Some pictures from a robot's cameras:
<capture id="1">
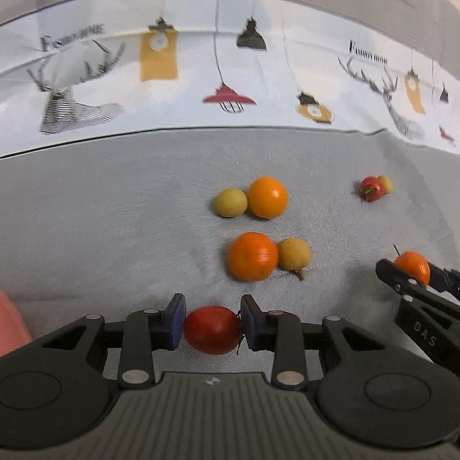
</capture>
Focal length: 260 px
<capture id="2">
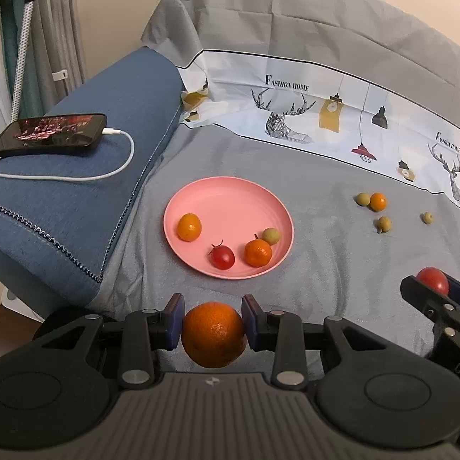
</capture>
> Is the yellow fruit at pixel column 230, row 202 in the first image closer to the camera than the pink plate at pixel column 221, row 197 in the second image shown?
yes
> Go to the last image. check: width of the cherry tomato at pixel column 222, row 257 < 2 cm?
no
